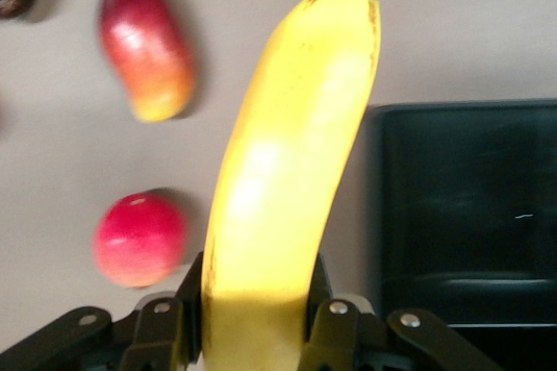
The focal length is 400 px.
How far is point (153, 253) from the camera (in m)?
0.332
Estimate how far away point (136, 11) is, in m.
0.309
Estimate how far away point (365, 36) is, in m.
0.114
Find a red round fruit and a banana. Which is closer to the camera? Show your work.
Red round fruit: pixel (142, 239), depth ≈ 33.0 cm
Banana: pixel (286, 203), depth ≈ 11.8 cm
Depths: 11.8 < 33.0
Closer to the camera: banana
